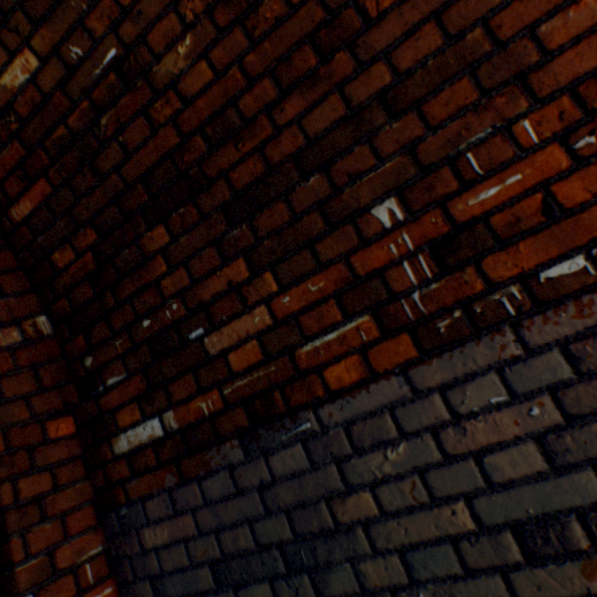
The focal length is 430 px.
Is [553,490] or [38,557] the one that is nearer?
[553,490]

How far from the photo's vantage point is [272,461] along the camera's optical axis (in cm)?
147

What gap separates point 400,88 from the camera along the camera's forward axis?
49.5 inches

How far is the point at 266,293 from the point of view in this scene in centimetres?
147

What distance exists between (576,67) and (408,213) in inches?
20.4

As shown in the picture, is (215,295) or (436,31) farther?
(215,295)

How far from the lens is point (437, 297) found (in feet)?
4.12

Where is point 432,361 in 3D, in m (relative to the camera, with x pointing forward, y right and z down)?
(1.26, 0.37, 0.17)

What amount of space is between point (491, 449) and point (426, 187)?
73cm

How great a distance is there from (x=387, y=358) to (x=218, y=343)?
606mm

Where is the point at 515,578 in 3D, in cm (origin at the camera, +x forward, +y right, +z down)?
(118, 54, 71)

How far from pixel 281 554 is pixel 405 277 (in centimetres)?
99

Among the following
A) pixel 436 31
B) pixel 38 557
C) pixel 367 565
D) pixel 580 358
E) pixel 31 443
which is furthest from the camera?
pixel 31 443

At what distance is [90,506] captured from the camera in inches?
68.6

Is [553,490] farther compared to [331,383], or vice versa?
[331,383]

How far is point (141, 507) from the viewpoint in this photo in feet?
5.62

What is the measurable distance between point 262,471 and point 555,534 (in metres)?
0.83

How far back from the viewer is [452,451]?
1.24m

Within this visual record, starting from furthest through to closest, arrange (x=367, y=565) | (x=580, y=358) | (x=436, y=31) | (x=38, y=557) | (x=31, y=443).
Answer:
1. (x=31, y=443)
2. (x=38, y=557)
3. (x=367, y=565)
4. (x=436, y=31)
5. (x=580, y=358)

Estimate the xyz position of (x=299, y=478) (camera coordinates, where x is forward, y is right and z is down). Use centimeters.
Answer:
(143, 0, 58)

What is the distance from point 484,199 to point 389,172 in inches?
10.7

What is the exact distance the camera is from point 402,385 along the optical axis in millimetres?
1299

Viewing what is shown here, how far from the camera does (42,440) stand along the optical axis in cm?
168
